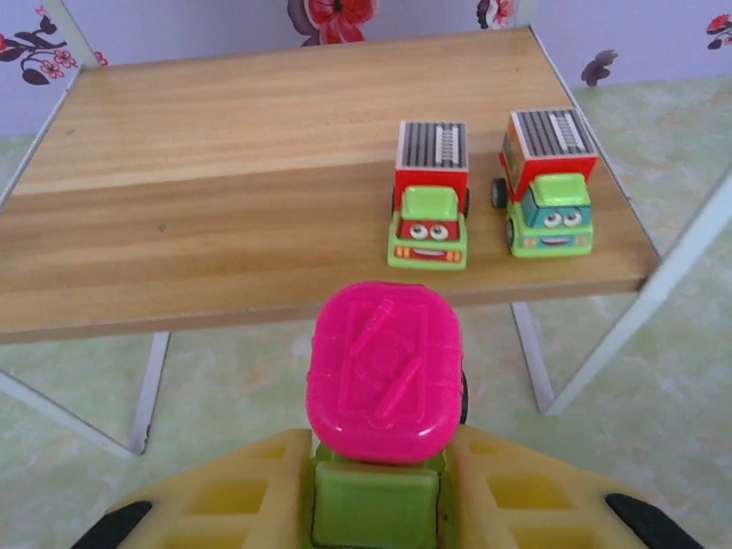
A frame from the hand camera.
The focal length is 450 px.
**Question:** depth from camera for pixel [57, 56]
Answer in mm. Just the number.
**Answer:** 453

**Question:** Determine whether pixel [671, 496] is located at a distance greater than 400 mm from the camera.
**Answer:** No.

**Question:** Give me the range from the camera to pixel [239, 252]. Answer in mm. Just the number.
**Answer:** 188

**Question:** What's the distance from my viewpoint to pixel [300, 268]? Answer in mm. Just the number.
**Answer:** 181

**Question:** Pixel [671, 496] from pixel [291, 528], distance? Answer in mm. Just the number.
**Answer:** 299

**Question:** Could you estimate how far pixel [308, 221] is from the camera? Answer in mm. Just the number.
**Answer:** 196

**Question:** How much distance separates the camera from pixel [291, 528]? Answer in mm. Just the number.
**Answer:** 62

